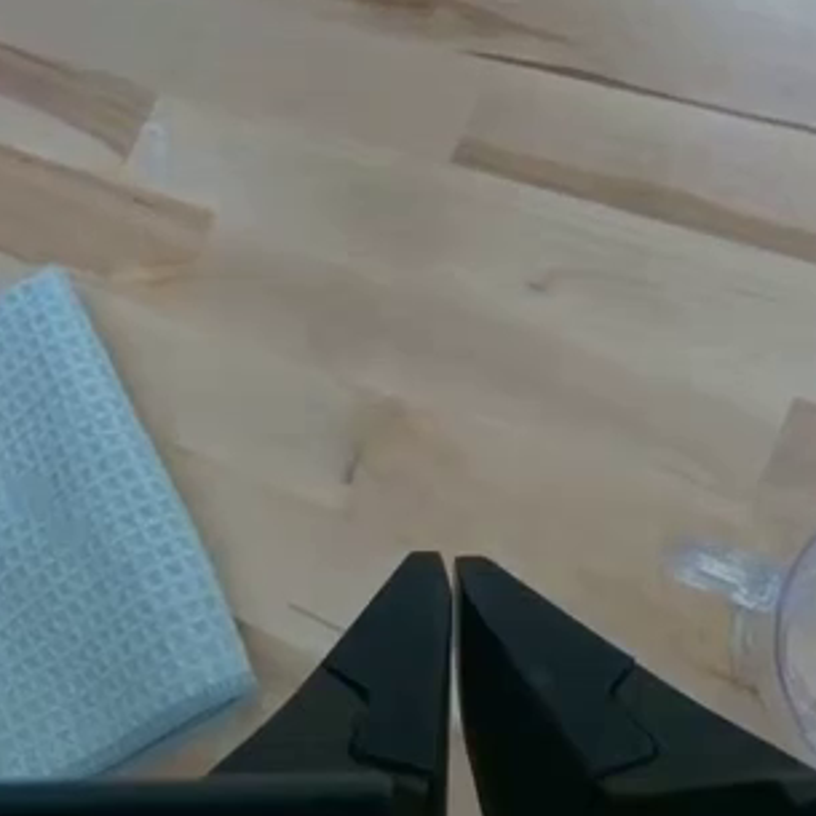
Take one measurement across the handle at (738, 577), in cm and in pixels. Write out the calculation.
Actual size ≈ 3.1 cm
Opposite edges: (675, 554), (778, 593)
Size in pixels = √((778 - 675)² + (593 - 554)²) = 110 px
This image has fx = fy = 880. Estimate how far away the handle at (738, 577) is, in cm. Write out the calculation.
Depth = focal length · actual size / size in pixels = 880 · 3.1 / 110 = 24.8 cm
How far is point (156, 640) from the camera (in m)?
0.274
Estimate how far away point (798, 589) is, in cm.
25.4
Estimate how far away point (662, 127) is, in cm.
29.7
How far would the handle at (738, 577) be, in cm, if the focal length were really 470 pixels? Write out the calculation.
Depth = focal length · actual size / size in pixels = 470 · 3.1 / 110 = 13.2 cm
